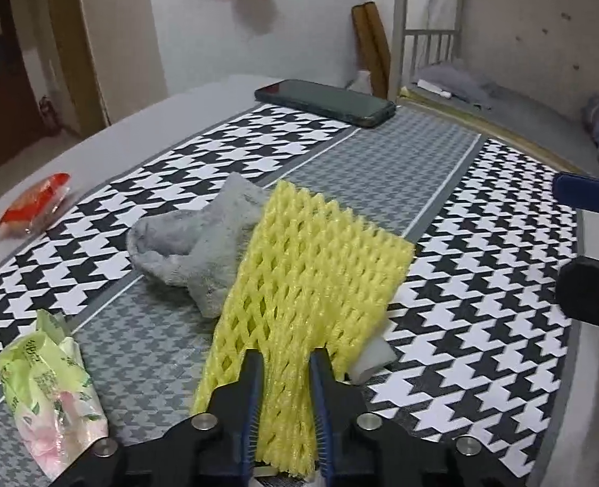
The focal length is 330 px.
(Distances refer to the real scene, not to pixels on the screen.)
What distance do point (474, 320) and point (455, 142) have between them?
0.227m

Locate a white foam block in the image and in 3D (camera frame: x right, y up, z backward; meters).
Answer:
[373, 359], at (0.032, -0.050, -0.133)

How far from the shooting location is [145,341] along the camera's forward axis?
149 mm

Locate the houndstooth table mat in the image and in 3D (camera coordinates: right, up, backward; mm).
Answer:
(469, 303), at (95, -31, -163)

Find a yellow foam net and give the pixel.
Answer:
(309, 276)

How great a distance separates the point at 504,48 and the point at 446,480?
218.7cm

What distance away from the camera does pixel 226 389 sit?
89 millimetres

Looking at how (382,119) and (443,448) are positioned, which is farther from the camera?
(382,119)

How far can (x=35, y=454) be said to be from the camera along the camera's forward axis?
77 millimetres

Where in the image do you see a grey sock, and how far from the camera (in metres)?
(197,236), 0.161 metres

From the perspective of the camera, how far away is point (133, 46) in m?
1.089

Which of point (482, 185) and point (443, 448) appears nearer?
point (443, 448)

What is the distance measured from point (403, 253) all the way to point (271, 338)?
0.233 feet

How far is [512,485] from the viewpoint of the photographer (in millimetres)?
45

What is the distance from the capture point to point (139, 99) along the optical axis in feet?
4.279

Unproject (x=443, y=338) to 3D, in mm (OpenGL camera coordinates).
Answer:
(73, -46, -148)

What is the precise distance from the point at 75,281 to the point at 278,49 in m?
1.622

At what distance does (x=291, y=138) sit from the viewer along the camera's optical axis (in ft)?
0.996

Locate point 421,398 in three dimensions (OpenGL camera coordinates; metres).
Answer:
(0.055, -0.067, -0.126)

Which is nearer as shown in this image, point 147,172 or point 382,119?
point 147,172

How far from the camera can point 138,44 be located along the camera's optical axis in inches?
41.82
